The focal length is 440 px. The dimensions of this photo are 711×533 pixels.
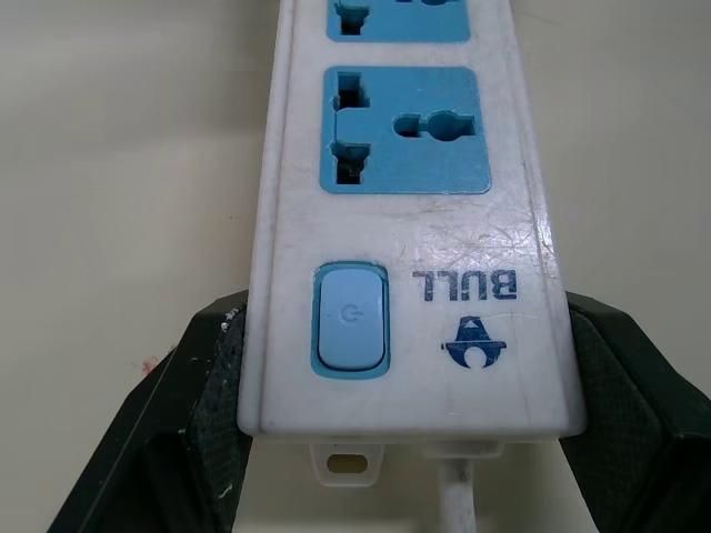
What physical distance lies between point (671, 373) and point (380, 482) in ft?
0.185

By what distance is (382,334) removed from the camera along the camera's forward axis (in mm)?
74

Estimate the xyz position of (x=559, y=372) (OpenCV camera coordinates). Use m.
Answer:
(0.034, 0.017, 0.072)

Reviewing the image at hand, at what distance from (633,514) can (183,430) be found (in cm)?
6.5

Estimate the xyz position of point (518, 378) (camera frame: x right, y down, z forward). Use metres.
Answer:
(0.027, 0.018, 0.071)

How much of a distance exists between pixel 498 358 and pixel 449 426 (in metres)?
0.014

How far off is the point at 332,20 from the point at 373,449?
0.094m

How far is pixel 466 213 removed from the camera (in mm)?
83

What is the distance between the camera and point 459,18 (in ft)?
0.330

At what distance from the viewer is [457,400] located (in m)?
0.071

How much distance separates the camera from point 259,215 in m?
0.087

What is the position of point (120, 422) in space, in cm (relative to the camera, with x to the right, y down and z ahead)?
(-3.3, 2.2, 6.1)

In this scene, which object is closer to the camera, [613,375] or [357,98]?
[613,375]

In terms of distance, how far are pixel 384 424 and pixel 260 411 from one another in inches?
0.82

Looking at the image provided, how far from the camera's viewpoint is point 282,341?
0.243 feet

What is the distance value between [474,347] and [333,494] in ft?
0.143

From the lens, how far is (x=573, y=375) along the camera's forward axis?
0.238ft

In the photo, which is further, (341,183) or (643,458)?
(341,183)

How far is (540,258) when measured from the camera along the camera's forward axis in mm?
79

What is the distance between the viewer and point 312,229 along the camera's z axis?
83mm
